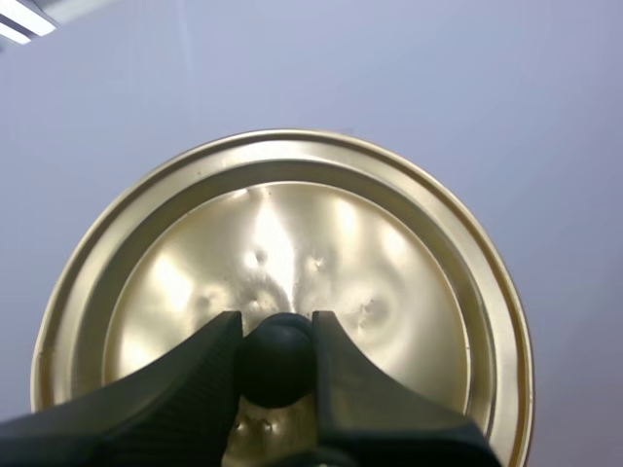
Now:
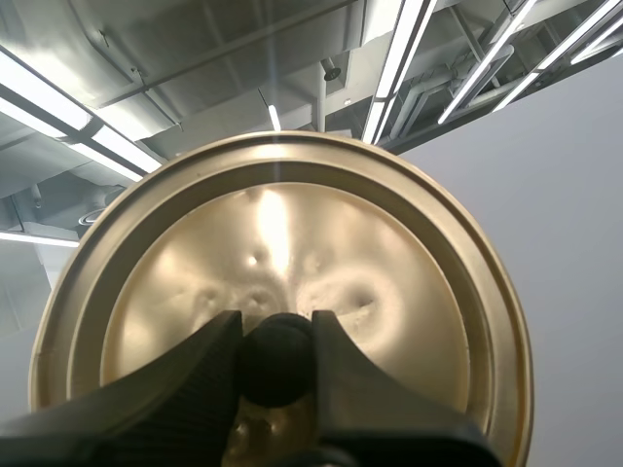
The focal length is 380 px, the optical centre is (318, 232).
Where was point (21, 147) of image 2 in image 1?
out of view
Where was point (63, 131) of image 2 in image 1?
out of view
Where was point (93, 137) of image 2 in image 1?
out of view
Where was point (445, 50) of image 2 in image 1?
out of view
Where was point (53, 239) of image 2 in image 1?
out of view
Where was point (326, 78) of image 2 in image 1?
out of view
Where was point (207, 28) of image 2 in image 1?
out of view
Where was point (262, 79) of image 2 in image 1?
out of view
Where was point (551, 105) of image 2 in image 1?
out of view
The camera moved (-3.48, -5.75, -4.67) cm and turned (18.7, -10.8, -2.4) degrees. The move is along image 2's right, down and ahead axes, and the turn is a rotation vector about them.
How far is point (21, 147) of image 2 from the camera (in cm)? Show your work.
Same point in image 1: out of view, so can't triangulate
Depth ≈ 218.1 cm
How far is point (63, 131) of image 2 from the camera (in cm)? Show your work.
Same point in image 1: out of view, so can't triangulate
Depth ≈ 118.7 cm
